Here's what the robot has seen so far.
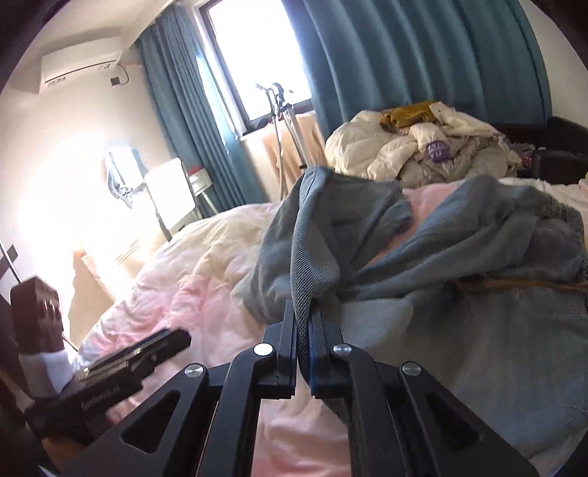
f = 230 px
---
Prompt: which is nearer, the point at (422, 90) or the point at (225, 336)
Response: the point at (225, 336)

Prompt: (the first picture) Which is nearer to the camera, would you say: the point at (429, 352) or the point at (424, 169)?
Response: the point at (429, 352)

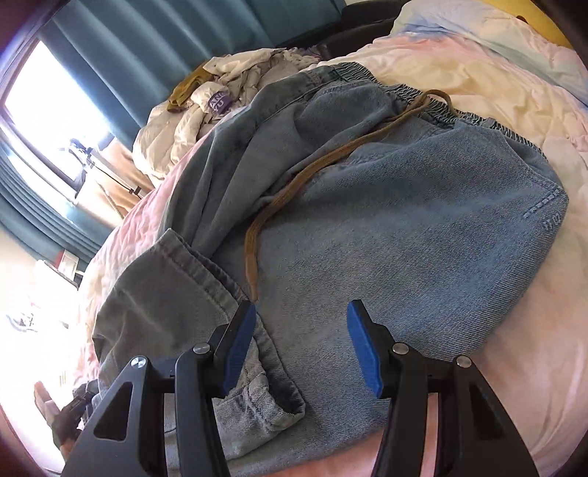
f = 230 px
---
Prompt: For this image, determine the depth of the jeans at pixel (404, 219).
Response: 155 mm

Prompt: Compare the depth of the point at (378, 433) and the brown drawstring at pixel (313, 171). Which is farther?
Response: the brown drawstring at pixel (313, 171)

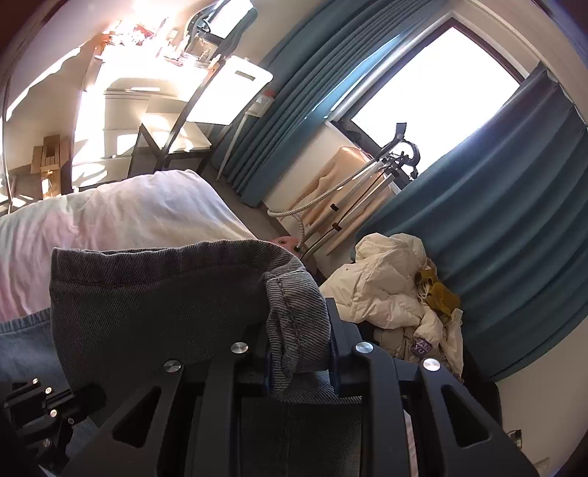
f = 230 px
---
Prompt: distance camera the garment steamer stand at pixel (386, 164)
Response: 967 mm

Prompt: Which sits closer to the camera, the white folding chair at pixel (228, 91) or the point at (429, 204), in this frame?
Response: the white folding chair at pixel (228, 91)

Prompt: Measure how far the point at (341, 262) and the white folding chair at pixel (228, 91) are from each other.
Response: 1195 mm

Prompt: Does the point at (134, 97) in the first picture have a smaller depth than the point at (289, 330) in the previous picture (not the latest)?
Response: no

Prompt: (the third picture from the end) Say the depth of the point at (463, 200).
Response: 211 mm

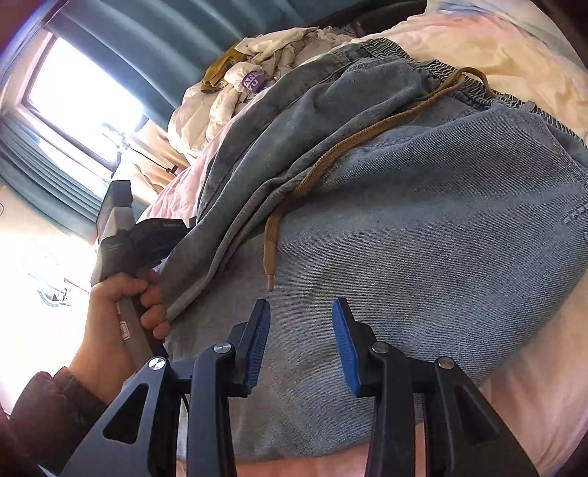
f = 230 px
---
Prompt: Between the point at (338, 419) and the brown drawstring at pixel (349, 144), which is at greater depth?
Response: the brown drawstring at pixel (349, 144)

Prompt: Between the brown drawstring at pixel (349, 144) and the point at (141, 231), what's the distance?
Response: 218 mm

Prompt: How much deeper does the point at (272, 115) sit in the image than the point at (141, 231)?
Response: 58 mm

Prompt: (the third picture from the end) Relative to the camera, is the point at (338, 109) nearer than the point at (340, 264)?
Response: no

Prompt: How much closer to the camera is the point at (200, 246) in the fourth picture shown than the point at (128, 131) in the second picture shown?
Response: 697 mm

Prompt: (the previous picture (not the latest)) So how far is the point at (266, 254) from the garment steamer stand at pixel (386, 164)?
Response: 1030 mm

